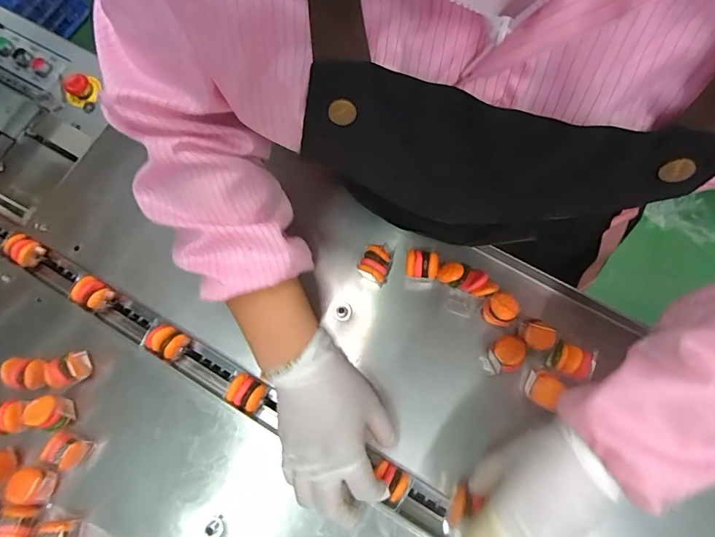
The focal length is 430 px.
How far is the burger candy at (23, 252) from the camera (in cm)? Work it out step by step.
Edge pixels: (6, 237), (39, 262)
Actual span ≈ 4.6 cm
Span in the image = √((39 - 6)² + (262 - 237)²) = 41 px
Distance = focal length × actual span / span in the image = 430 × 4.6 / 41 = 48.2 cm
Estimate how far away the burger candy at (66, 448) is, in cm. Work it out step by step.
Edge pixels: (46, 441), (85, 460)
Actual span ≈ 4.0 cm
Span in the image = √((85 - 46)² + (460 - 441)²) = 43 px
Distance = focal length × actual span / span in the image = 430 × 4.0 / 43 = 40.0 cm
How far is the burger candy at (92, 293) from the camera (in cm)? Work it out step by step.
Edge pixels: (74, 282), (110, 304)
Actual span ≈ 4.5 cm
Span in the image = √((110 - 74)² + (304 - 282)²) = 42 px
Distance = focal length × actual span / span in the image = 430 × 4.5 / 42 = 46.1 cm
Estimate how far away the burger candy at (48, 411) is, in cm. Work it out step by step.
Edge pixels: (21, 413), (76, 413)
Actual span ≈ 5.3 cm
Span in the image = 76 - 21 = 55 px
Distance = focal length × actual span / span in the image = 430 × 5.3 / 55 = 41.4 cm
